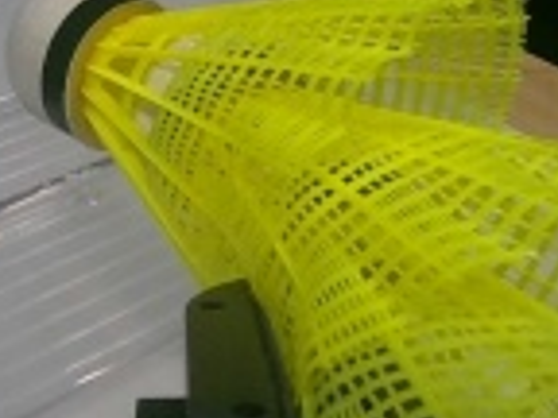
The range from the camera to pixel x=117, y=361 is 9.8 in.
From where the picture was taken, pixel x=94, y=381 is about 9.5 in away.
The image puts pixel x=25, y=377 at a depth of 9.4 in.
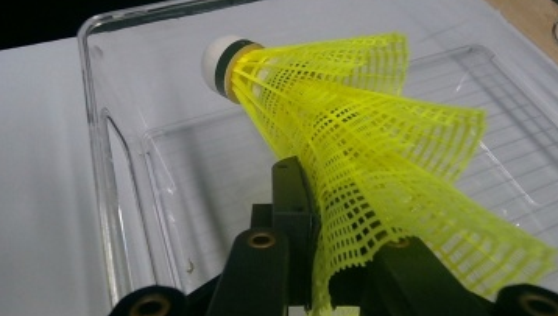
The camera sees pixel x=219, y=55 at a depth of 5.8 in.
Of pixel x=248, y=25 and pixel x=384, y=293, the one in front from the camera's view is pixel x=384, y=293.
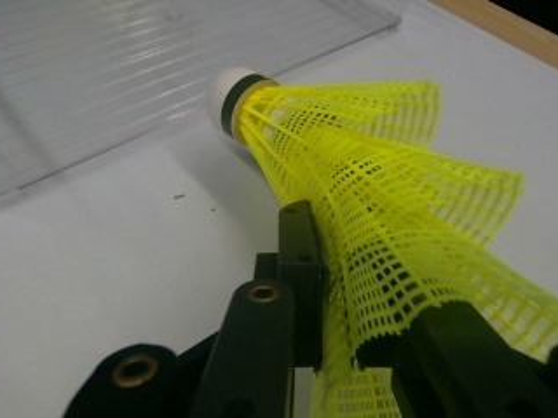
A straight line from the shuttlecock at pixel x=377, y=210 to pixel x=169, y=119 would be 5.0 in long.
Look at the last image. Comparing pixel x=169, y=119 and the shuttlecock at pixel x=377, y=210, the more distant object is pixel x=169, y=119.
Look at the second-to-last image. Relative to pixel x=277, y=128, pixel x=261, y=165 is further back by 2.8 in.
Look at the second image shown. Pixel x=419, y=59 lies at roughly 9.8 in from the camera.
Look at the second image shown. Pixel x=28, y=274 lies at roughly 6.1 in from the camera.
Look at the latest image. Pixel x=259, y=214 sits 6.0 in from the camera.
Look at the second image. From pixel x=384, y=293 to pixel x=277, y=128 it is 2.8 in.
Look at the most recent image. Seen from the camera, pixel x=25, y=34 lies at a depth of 8.2 in.
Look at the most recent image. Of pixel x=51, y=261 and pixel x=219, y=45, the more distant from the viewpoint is pixel x=219, y=45.
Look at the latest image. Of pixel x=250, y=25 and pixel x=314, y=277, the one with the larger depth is pixel x=250, y=25.
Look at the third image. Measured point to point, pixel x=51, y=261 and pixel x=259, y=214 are 2.9 in apart.
